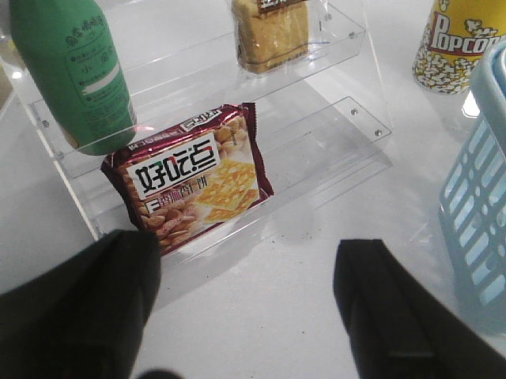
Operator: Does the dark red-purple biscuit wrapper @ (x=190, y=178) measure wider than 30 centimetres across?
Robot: No
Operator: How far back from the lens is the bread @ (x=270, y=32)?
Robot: 38.8 centimetres
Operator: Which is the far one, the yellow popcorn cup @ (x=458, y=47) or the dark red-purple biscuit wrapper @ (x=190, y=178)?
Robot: The yellow popcorn cup
